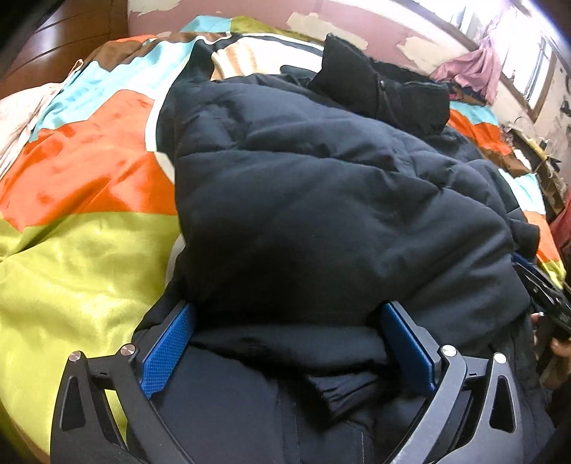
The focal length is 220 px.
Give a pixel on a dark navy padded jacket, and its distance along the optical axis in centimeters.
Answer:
[321,200], 9.1 centimeters

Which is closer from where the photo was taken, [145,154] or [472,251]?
[472,251]

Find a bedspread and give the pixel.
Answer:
(81, 200)

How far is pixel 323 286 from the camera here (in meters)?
0.09

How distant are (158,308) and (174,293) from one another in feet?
0.04

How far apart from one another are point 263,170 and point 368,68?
0.23m

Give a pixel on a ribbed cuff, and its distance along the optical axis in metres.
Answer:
[343,392], 0.076 metres

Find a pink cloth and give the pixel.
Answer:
[470, 71]

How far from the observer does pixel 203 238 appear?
0.09 m

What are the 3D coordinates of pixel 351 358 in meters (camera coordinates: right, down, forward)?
(0.028, 0.050, 0.082)

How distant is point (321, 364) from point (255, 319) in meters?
0.04

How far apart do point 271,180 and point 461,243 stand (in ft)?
0.35

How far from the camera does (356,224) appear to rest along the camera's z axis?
0.301 ft

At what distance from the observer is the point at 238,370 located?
0.08 m

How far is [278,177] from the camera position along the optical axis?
91 millimetres

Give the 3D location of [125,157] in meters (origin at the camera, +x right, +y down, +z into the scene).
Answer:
(-0.146, -0.078, 0.149)

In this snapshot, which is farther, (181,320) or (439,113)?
(439,113)

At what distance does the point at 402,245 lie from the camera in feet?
0.31

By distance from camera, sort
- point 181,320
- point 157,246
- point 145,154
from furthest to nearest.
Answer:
point 145,154 > point 157,246 > point 181,320

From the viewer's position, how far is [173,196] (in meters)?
0.15

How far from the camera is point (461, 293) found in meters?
0.09
